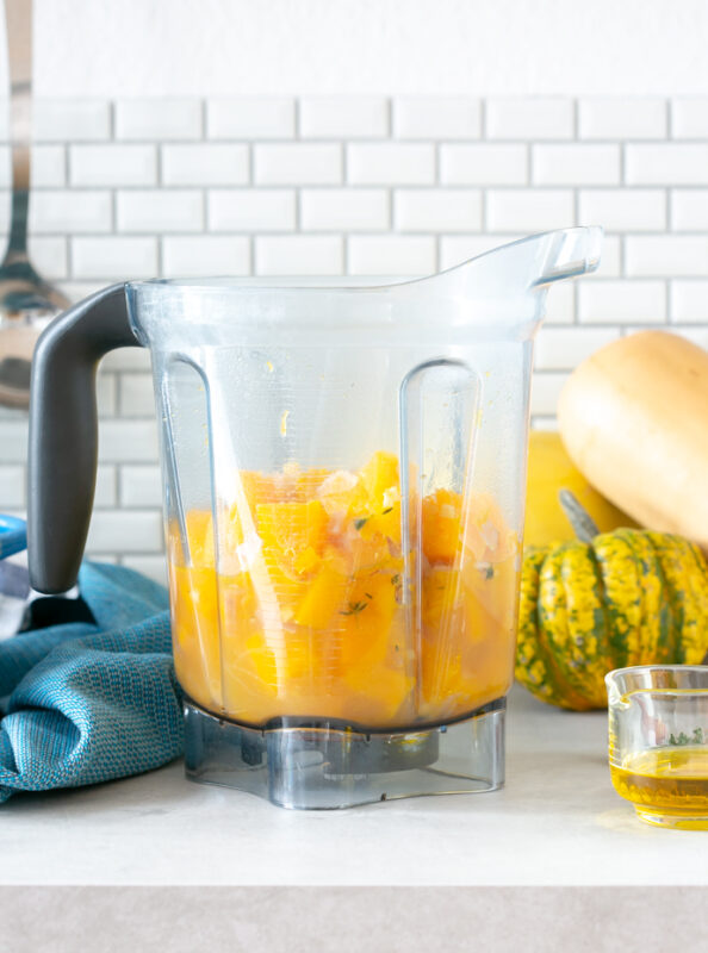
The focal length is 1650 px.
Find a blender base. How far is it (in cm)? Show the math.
Pixel: (347, 760)
Endpoints: (185, 760), (502, 760)
Apparent size = 502 - 185 = 317 px
Real size: about 14.6 cm
Depth = focal length * real size / apparent size = 1650 * 14.6 / 317 = 76.0 cm
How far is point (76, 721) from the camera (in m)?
0.774
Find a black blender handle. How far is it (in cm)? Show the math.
Pixel: (68, 434)
Endpoints: (44, 591), (87, 298)
Apparent size = sqrt((87 - 44)^2 + (591 - 298)^2) = 296 px
Real size: about 13.9 cm
Depth = focal length * real size / apparent size = 1650 * 13.9 / 296 = 77.5 cm
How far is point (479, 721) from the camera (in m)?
0.768
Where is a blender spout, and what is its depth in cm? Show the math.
Pixel: (520, 266)
Endpoints: (417, 292), (601, 244)
Apparent size = sqrt((601 - 417)^2 + (292 - 244)^2) = 190 px
Real size: about 8.4 cm
Depth = focal length * real size / apparent size = 1650 * 8.4 / 190 = 72.9 cm
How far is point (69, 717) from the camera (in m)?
0.783
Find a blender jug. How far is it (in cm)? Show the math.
Pixel: (324, 510)
Endpoints: (291, 281), (362, 801)
Apparent size = sqrt((362 - 291)^2 + (801 - 281)^2) = 525 px
Real size: about 23.8 cm
Depth = focal length * real size / apparent size = 1650 * 23.8 / 525 = 74.8 cm
